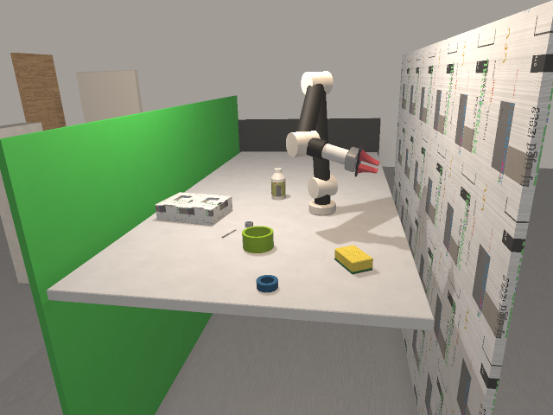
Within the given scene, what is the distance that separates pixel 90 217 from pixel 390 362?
4.665ft

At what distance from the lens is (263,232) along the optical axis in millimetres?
1177

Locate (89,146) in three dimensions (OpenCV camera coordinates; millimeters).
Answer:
(-531, -173, 1112)

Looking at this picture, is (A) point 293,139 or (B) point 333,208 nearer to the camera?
(A) point 293,139

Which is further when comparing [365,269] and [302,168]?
[302,168]

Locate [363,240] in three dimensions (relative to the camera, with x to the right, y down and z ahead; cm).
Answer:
(26.0, 10.0, 117.5)

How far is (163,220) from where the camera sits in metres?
1.388

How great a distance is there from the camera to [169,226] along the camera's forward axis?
1.331 m

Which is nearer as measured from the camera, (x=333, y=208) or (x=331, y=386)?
(x=333, y=208)

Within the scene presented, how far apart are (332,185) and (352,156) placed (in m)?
0.274

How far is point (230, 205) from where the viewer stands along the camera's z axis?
144.6 centimetres

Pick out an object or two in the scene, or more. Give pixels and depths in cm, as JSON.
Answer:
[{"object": "bottle", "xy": [278, 185], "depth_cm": 156.4}, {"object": "box", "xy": [194, 208], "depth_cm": 133.0}, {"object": "sponge", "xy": [353, 259], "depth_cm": 98.2}]

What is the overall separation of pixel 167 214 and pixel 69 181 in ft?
1.273

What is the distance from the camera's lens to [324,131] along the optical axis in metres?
1.339

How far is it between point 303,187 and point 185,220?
0.609 metres

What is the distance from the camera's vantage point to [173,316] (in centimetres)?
169.3

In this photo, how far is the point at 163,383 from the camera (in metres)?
1.622

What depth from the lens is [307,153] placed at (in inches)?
46.70
